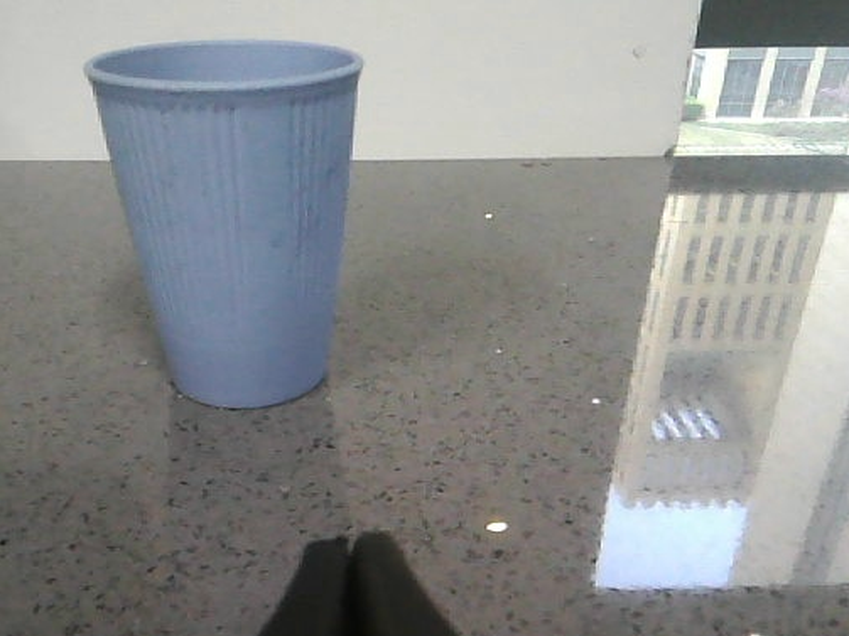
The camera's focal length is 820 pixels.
| distance from fingertips to the light blue ribbed plastic cup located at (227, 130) | 0.15 meters |
